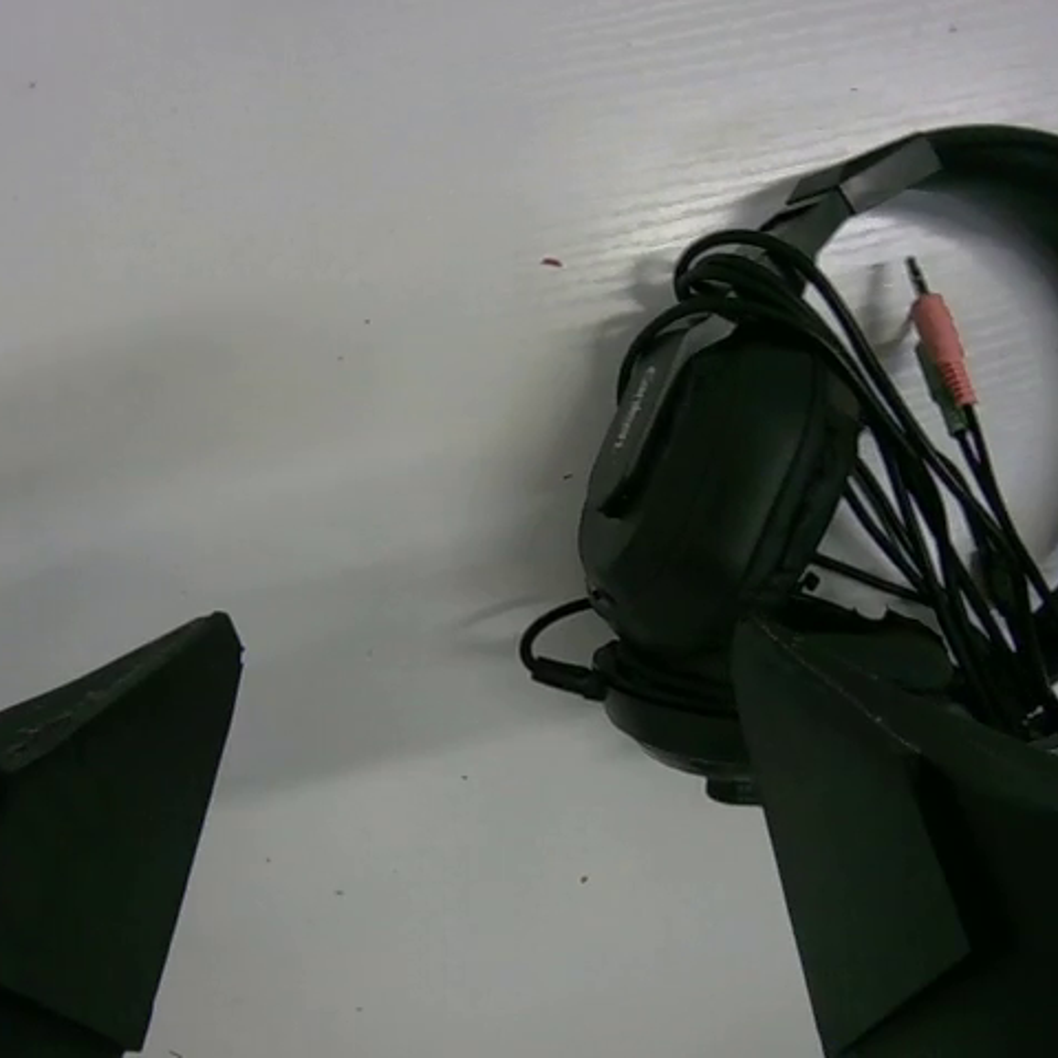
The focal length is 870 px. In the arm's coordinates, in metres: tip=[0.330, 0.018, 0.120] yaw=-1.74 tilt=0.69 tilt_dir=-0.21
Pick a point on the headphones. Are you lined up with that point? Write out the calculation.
Headphones: at (726, 468)
Going straight down, the gripper lands at: (485, 523)
Gap right in the picture ≈ 0.054 m
Gap up in the picture ≈ 0.023 m
Picture right, in the arm's axes = (cos(yaw), sin(yaw)) = (cos(-1.74), sin(-1.74)) = (-0.168, -0.986)
Picture up, in the arm's axes = (-sin(yaw), cos(yaw)) = (0.986, -0.168)
Move = gap right × picture right + gap up × picture up = 0.054 × (-0.168, -0.986) + 0.023 × (0.986, -0.168) = (0.014, -0.057) m
Target = tip + move = (0.330, 0.018) + (0.014, -0.057) = (0.344, -0.039) m
Length of the move = √(0.014² + (-0.057)²) = 0.059 m
Lined up (within 0.02 m)? 0.059 ≥ 0.02, so no
